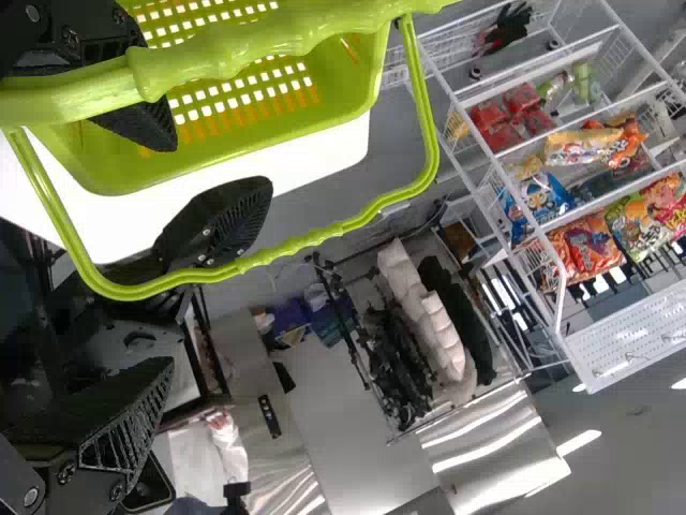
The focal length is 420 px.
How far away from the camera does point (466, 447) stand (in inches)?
135.78

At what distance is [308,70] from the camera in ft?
1.311

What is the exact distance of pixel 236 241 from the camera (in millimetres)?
311

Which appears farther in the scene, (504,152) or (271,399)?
(271,399)

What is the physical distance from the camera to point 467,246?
12.521 feet

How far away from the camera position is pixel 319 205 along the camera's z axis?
2.806 metres

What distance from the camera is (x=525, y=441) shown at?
345.5cm

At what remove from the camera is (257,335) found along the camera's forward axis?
383.2 cm

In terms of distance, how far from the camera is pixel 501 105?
63.27 inches

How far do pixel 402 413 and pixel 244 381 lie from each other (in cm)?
143.8

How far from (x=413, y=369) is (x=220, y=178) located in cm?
275.3

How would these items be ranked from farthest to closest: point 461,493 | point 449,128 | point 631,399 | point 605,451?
1. point 631,399
2. point 605,451
3. point 461,493
4. point 449,128

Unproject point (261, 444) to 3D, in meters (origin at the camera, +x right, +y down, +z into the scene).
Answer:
(-0.685, 1.614, 3.536)

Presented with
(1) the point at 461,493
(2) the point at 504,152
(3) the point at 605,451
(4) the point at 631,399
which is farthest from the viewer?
(4) the point at 631,399

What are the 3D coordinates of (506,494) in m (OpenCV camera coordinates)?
(1.332, 1.952, 3.382)

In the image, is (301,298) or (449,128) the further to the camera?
(301,298)

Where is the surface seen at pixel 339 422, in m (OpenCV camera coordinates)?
(-0.034, 1.921, 4.782)

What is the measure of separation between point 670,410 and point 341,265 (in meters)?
3.971

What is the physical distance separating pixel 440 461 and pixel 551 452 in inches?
36.49

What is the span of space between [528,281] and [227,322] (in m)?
2.964

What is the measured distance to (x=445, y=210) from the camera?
144.63 inches

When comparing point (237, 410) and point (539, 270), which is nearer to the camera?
point (539, 270)

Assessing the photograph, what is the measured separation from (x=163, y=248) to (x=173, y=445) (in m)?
1.633
